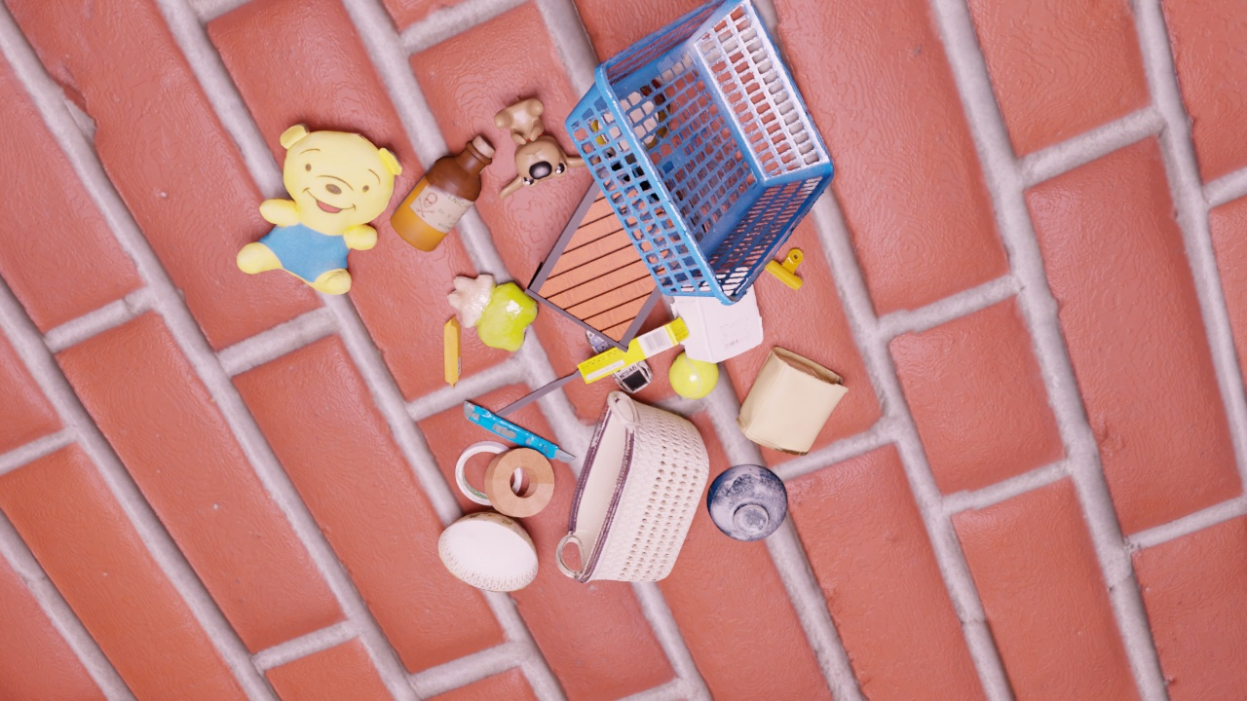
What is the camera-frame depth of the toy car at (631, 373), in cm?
118.7
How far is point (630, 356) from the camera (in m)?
1.11
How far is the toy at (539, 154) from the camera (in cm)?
107.9
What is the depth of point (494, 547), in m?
1.23
